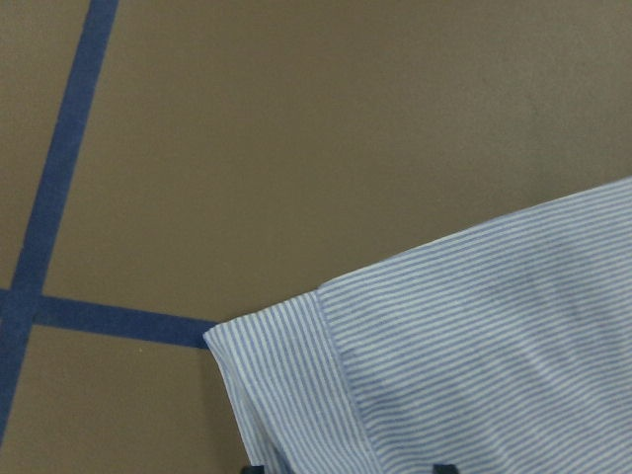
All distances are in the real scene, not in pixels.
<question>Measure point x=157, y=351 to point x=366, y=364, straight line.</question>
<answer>7.4 centimetres</answer>
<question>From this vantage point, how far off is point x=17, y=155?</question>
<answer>16.0 centimetres</answer>
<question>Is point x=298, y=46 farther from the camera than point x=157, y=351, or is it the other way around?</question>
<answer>Point x=298, y=46</answer>
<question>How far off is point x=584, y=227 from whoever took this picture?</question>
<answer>19.6 centimetres</answer>
